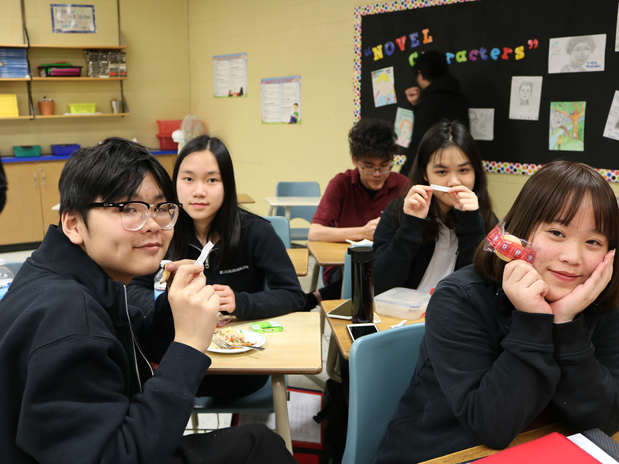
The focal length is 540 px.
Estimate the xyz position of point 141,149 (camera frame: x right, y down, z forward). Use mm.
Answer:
(-348, -171, 1112)

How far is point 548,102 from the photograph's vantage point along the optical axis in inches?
145

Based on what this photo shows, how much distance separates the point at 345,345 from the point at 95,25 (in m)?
5.97

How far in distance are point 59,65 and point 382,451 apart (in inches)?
236

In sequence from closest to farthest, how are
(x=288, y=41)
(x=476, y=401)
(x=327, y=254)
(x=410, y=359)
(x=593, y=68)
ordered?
1. (x=476, y=401)
2. (x=410, y=359)
3. (x=327, y=254)
4. (x=593, y=68)
5. (x=288, y=41)

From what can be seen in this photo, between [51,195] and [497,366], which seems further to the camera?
[51,195]

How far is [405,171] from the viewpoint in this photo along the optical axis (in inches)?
168

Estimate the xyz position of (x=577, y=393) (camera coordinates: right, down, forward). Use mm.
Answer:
(540, 327, 1087)

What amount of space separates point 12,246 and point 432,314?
18.7 feet

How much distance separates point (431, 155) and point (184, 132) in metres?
4.76

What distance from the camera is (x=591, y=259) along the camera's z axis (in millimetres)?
1118

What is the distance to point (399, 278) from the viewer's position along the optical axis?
7.14 feet

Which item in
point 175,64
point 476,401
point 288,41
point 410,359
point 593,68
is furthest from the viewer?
point 175,64

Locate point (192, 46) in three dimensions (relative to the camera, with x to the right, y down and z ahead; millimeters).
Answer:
(-1492, -2377, 6877)

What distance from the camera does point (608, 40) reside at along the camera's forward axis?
334 centimetres

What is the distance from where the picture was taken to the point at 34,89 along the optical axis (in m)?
6.00

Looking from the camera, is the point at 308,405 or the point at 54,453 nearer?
the point at 54,453

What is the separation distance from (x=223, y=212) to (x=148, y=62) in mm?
5359

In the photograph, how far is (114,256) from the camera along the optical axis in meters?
1.05

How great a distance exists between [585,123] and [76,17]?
5.48m

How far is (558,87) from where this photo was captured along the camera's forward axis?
143 inches

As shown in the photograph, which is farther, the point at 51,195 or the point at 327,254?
the point at 51,195

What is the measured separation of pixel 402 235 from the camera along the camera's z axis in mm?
2111
